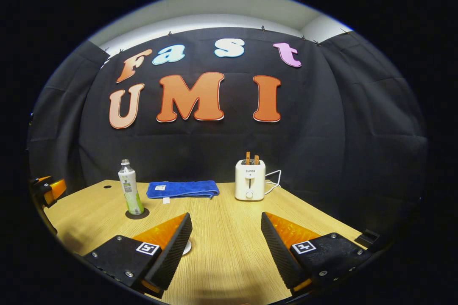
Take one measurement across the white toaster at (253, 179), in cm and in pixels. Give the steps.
Real span ≈ 12.7 cm
Edge pixels: (235, 179), (265, 180)
Apparent span = √((265 − 235)² + (180 − 179)²) = 30 px
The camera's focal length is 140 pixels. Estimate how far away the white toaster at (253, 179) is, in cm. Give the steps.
Distance from the camera = focal length × real span ÷ apparent span = 140 × 12.7 ÷ 30 = 59.3 cm
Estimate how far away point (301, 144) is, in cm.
76.1
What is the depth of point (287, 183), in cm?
81.9
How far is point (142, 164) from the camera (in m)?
0.722
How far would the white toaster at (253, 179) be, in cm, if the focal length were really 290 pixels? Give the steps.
Distance from the camera = focal length × real span ÷ apparent span = 290 × 12.7 ÷ 30 = 122.8 cm
